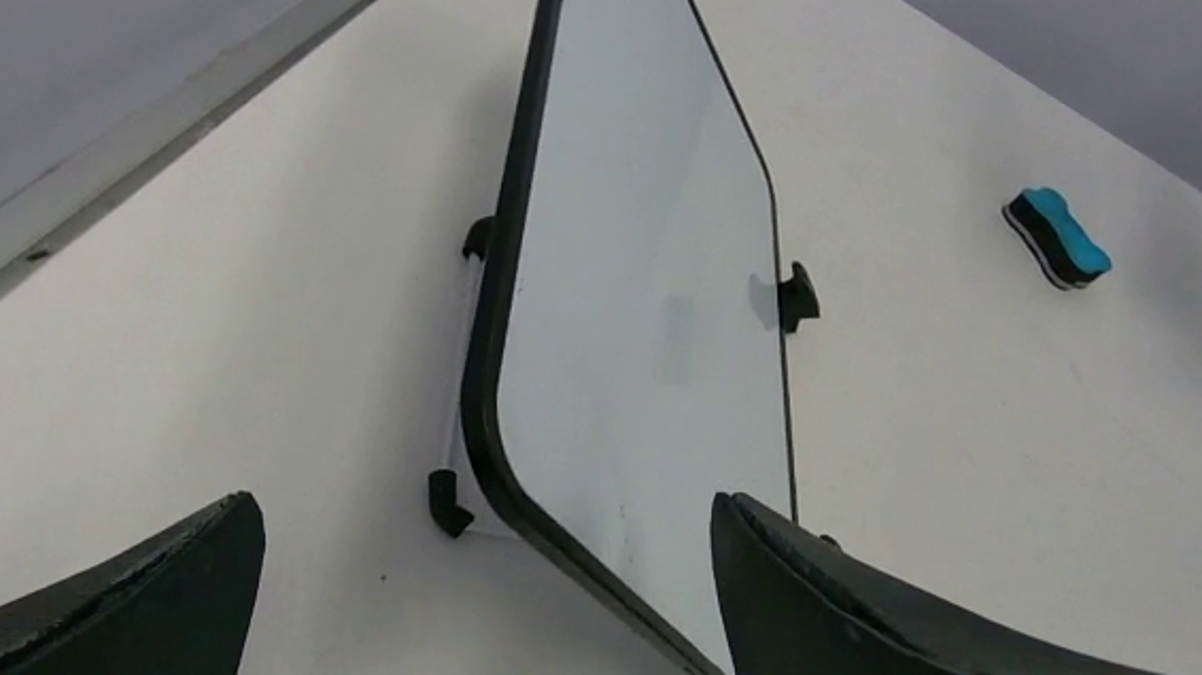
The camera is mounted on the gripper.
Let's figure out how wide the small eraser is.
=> Approximately 3.5 centimeters.
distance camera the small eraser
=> Approximately 54.3 centimeters.
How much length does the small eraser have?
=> Approximately 7.2 centimeters.
